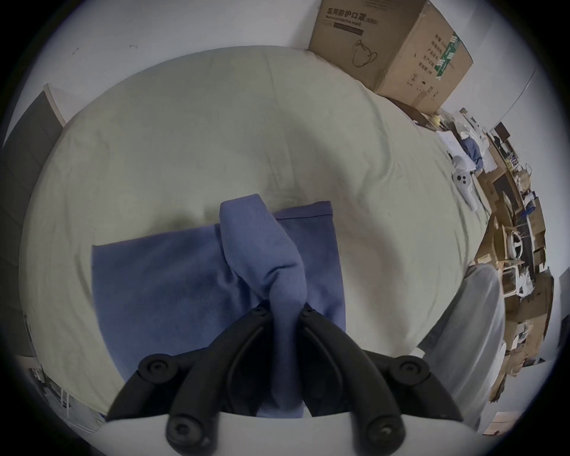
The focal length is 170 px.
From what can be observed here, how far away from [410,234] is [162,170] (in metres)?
0.359

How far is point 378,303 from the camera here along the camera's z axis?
16.3 cm

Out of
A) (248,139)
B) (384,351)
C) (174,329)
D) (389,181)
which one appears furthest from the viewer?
(389,181)

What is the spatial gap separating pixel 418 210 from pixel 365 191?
0.381ft

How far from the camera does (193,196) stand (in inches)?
6.75

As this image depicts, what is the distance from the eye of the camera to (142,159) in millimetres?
177

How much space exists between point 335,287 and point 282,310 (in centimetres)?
7.8

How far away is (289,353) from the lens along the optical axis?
0.081 metres

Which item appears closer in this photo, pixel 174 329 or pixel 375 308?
pixel 174 329

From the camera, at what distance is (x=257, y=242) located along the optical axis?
124 mm

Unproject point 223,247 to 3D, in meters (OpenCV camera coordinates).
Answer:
(-0.053, 0.016, 0.140)

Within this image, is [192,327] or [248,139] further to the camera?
[248,139]

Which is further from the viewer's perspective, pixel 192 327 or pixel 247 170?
pixel 247 170

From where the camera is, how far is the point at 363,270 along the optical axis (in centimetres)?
17.4

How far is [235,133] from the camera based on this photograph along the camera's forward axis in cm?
21.6

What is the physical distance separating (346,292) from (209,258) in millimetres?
141

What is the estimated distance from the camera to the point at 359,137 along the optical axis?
26.4 centimetres

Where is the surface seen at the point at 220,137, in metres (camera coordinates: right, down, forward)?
(-0.093, -0.131, 0.209)

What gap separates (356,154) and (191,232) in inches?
10.12

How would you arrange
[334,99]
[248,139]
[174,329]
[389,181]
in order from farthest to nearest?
1. [334,99]
2. [389,181]
3. [248,139]
4. [174,329]

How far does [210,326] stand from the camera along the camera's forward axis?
120 millimetres

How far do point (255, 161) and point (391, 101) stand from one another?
61.9 cm

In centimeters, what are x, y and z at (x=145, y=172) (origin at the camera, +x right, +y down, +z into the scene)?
(-19.2, -7.8, 17.1)
